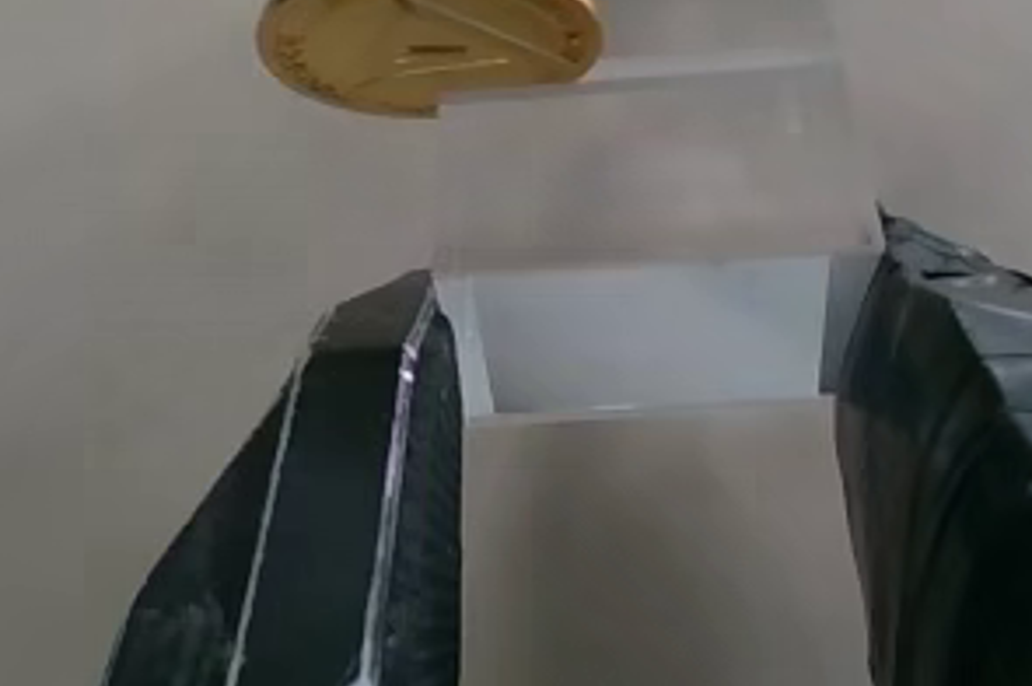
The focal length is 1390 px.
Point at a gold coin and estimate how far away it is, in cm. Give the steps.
Pixel: (404, 29)
Edge pixels: (260, 29), (599, 29)
Apparent size = 599 − 260 = 339 px
Physical size ≈ 2.6 cm
Distance from the camera = focal length × physical size / apparent size = 1390 × 2.6 / 339 = 10.7 cm
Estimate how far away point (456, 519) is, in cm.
8.8
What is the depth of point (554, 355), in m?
0.101
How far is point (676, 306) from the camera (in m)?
0.098
